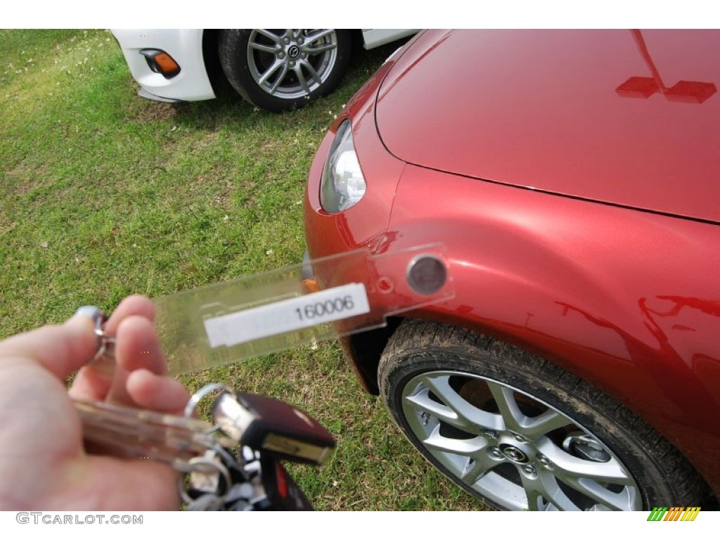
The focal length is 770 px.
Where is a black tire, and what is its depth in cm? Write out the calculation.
Location: (519, 429)
Edges: (382, 363), (701, 502)
Apparent span = sqrt((701 - 382)**2 + (502 - 363)**2) = 348 px
Physical span ~ 59.0 cm
Distance = focal length * physical span / apparent span = 770 * 59.0 / 348 = 130.5 cm
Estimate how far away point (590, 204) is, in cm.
114.2
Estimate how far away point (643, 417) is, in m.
1.128
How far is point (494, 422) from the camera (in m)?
1.349
